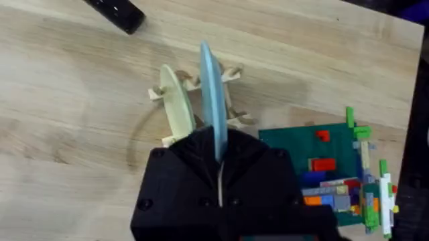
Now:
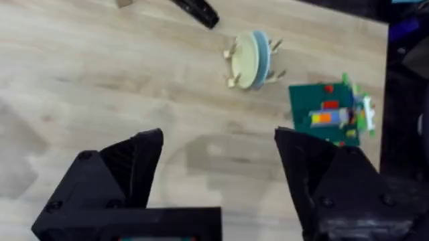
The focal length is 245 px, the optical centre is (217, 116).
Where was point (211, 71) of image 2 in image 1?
[128, 107]
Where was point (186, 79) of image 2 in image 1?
[83, 123]
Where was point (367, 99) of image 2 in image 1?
[385, 178]
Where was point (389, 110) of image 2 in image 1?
hidden
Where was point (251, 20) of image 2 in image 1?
[200, 17]
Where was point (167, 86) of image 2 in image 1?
[49, 135]
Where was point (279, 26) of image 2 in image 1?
[248, 28]
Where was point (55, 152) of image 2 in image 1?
out of view
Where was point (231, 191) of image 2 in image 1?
out of view
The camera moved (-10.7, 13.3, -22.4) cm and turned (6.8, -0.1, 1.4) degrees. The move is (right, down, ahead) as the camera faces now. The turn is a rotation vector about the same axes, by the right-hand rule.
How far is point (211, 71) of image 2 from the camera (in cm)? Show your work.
Match in image 1: (128, 107)
Lens distortion: small
Corrected for the turn = (128, 107) rotated by (-6.8, 0.1, -1.4) degrees = (128, 138)
Disparity in x = 128 − 211 = -83 px
Pixels from centre = 128 − 217 = -89 px
Depth = (focal length × move right − pixels from centre × move ahead) ÷ disparity = (245 × (-10.7) − (-89) × (-22.4)) ÷ (-83) = (-2621.5 − 1993.6) ÷ (-83) = -4615.1 ÷ (-83) = 55.6 cm
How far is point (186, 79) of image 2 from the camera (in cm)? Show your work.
Match in image 1: (83, 123)
Lens distortion: small
Corrected for the turn = (83, 123) rotated by (-6.8, 0.1, -1.4) degrees = (83, 156)
Disparity in x = 83 − 186 = -103 px
Pixels from centre = 83 − 217 = -134 px
Depth = (focal length × move right − pixels from centre × move ahead) ÷ disparity = (245 × (-10.7) − (-134) × (-22.4)) ÷ (-103) = (-2621.5 − 3001.6) ÷ (-103) = -5623.1 ÷ (-103) = 54.6 cm
